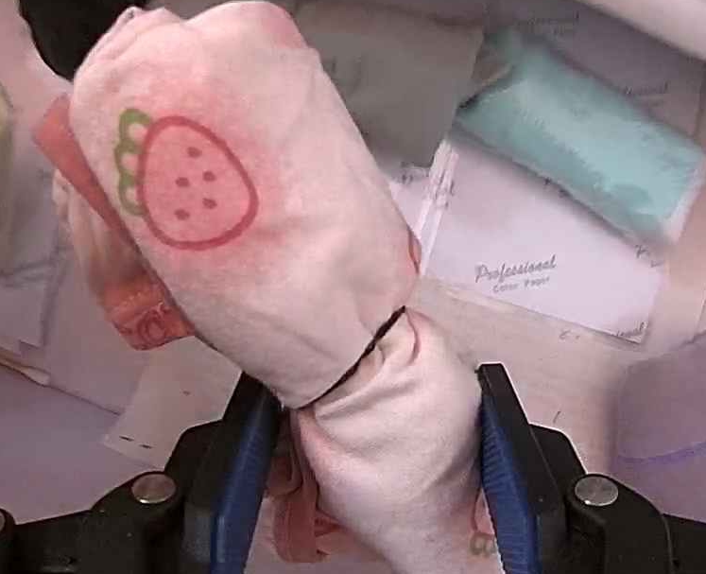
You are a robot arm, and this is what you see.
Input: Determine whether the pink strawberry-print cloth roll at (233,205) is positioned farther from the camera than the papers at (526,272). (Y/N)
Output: N
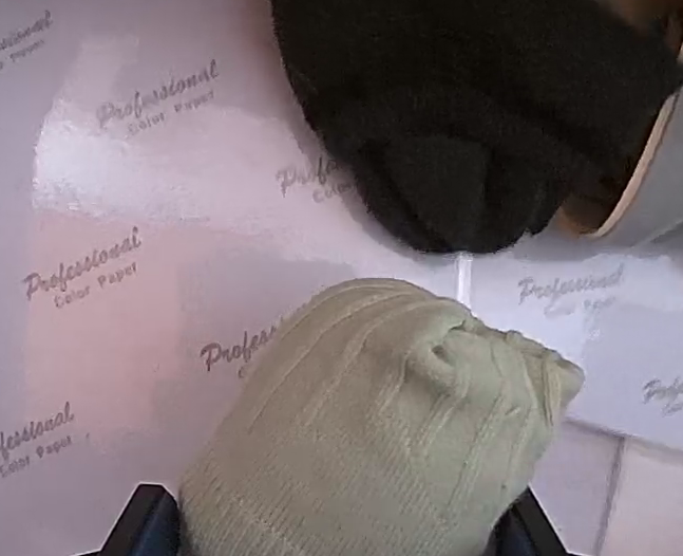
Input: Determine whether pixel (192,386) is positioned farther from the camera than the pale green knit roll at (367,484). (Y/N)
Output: Y
